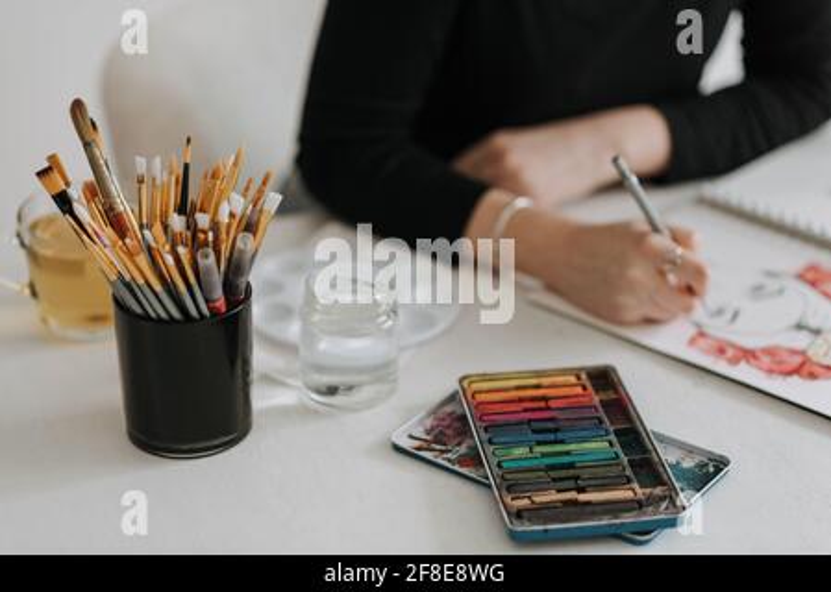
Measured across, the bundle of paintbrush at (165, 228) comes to 15.1 cm.
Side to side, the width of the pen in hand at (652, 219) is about 1.0 cm.
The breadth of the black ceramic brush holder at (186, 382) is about 9.1 cm.
